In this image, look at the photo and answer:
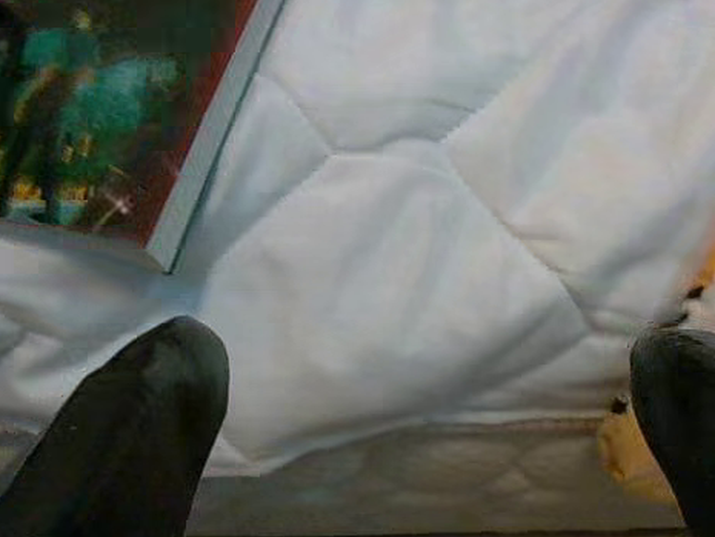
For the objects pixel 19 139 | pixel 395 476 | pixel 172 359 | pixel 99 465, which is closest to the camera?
pixel 99 465

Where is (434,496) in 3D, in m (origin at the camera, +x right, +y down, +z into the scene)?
(0.038, 0.112, 0.296)

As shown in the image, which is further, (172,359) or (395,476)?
(395,476)

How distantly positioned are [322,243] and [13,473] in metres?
0.144

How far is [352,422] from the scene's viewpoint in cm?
21.8

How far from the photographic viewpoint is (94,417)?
2.66 inches

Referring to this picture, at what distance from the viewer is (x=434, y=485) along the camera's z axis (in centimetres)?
28.3

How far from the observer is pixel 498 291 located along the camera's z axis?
0.201 m

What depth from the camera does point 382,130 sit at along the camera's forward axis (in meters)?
0.206

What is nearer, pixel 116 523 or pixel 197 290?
pixel 116 523

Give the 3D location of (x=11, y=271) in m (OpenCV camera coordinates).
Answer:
(-0.109, 0.001, 0.199)

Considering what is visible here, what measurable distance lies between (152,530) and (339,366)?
0.442 ft

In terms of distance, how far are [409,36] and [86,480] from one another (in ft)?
0.624

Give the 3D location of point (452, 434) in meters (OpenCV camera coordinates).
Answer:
(0.038, 0.066, 0.241)

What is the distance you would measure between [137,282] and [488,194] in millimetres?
118

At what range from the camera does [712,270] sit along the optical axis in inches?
7.94

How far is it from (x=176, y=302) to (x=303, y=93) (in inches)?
3.17

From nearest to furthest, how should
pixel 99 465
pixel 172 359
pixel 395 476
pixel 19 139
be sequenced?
pixel 99 465
pixel 172 359
pixel 19 139
pixel 395 476

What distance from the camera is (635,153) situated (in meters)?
0.204

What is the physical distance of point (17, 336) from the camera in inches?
7.99

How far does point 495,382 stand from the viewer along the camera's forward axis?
0.703 feet

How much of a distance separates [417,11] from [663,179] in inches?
4.03

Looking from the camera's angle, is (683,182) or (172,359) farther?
(683,182)
